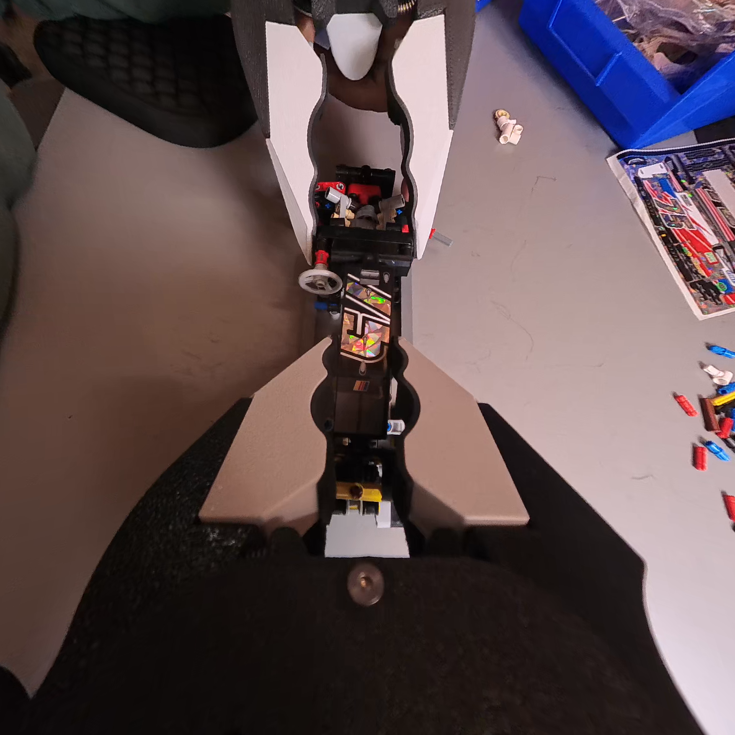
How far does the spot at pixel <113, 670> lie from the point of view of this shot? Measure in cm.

approx. 4.1 centimeters

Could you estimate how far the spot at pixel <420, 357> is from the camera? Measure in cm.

approx. 11.4 centimeters

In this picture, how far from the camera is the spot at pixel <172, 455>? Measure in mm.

approx. 181 millimeters

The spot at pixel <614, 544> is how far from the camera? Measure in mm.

approx. 59 millimeters

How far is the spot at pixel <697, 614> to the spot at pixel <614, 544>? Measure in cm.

approx. 22.1 centimeters

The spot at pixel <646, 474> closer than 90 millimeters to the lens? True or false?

false

